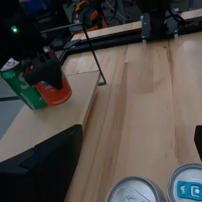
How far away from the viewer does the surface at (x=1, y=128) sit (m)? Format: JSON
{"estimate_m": 1.990}
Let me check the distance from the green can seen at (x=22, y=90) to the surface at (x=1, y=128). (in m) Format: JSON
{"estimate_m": 1.807}
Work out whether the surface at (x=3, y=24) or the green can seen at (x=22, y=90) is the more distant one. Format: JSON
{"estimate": "green can seen at (x=22, y=90)"}
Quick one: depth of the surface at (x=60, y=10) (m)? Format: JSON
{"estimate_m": 2.904}
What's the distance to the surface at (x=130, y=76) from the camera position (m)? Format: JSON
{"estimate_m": 0.521}
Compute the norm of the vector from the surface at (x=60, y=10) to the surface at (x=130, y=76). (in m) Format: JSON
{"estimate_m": 2.816}
